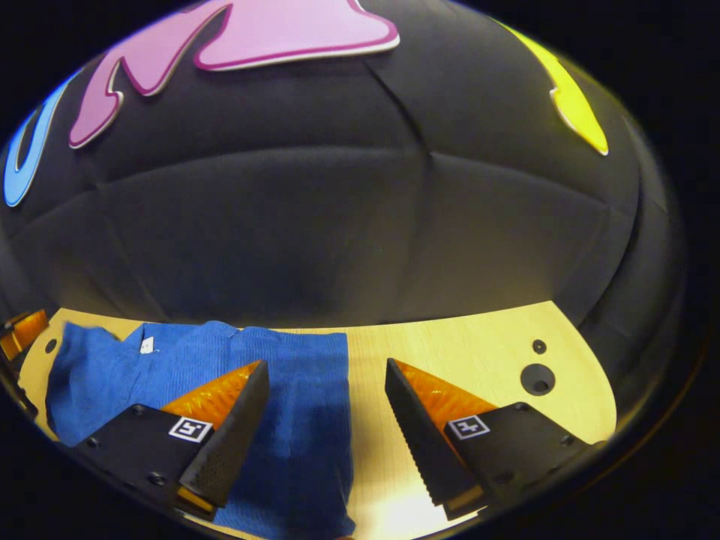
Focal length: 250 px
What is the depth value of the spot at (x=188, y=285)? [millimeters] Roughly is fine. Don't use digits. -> Two hundred twenty-four millimetres.
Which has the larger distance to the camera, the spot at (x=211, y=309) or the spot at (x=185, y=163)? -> The spot at (x=211, y=309).
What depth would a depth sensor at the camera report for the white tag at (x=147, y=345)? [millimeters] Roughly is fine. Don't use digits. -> Two hundred twenty millimetres.
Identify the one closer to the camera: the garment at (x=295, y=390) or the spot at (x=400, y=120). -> The spot at (x=400, y=120).
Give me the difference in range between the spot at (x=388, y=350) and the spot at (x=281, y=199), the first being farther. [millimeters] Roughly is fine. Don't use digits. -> Eighty-one millimetres.
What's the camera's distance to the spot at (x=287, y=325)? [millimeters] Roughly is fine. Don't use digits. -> Two hundred eighty-two millimetres.
